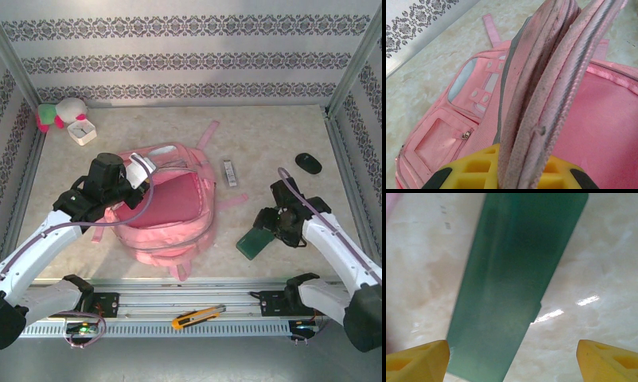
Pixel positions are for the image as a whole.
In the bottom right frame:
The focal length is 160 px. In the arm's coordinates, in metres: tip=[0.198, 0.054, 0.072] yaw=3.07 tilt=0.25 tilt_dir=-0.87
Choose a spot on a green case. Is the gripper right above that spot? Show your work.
Green case: at (516, 271)
Spot straight below the gripper: (521, 317)
Error right in the picture ≈ -0.005 m
Error up in the picture ≈ 0.039 m
Picture right, in the arm's axes = (cos(yaw), sin(yaw)) = (cos(3.07), sin(3.07)) = (-0.997, 0.072)
Picture up, in the arm's axes = (-sin(yaw), cos(yaw)) = (-0.072, -0.997)
Move = error right * picture right + error up * picture up = -0.005 * (-0.997, 0.072) + 0.039 * (-0.072, -0.997) = (0.002, -0.039) m
New position = tip + move = (0.198, 0.054) + (0.002, -0.039) = (0.200, 0.015) m
Distance to move = sqrt(0.002^2 + (-0.039)^2) = 0.039 m
Lined up (within 0.02 m)? 0.039 >= 0.02, so no
